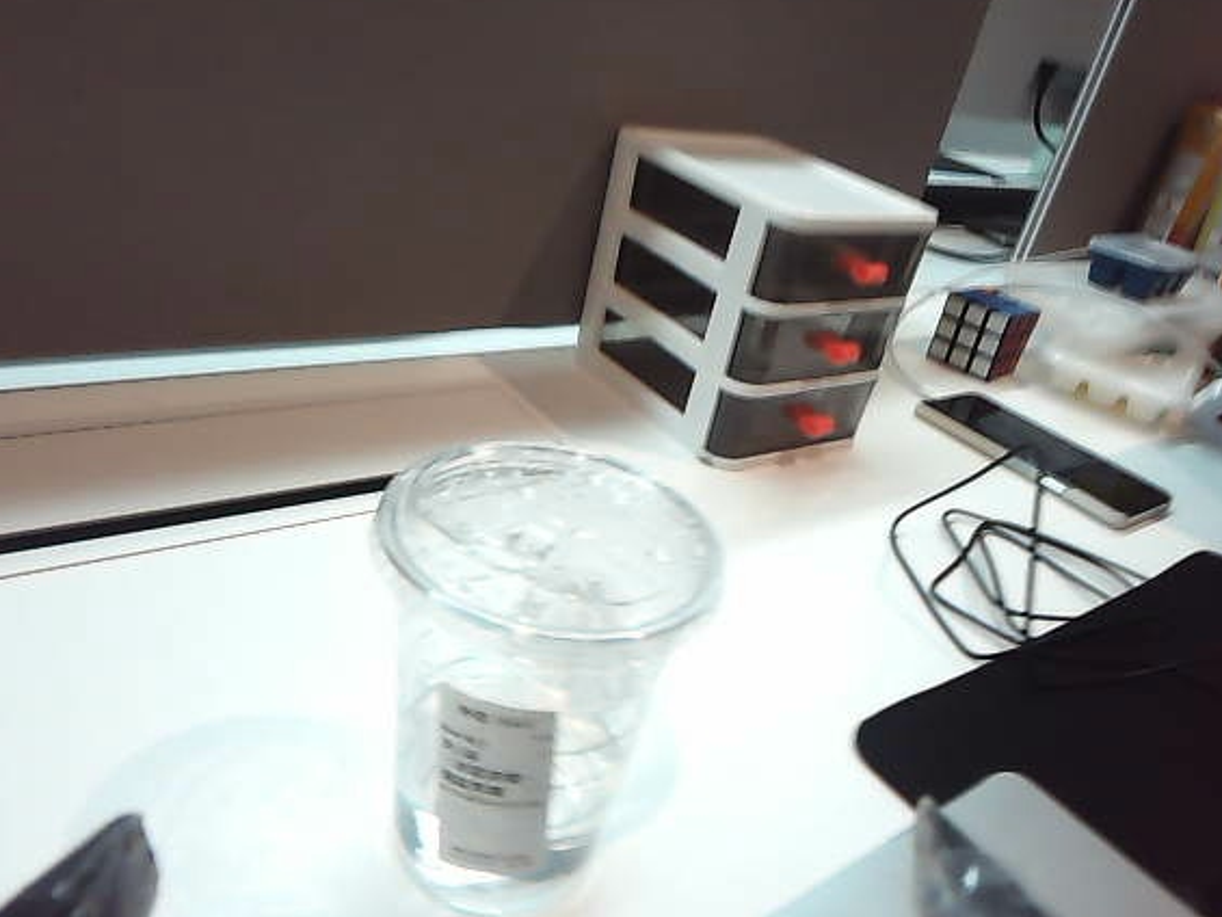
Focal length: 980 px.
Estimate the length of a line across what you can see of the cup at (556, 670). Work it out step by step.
Real size: about 13.1 cm
Opposite edges: (540, 443), (572, 872)
Apparent size = sqrt((572 - 540)^2 + (872 - 443)^2) = 430 px
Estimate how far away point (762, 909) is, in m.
0.315
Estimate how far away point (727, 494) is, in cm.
55.4
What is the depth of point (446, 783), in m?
0.265
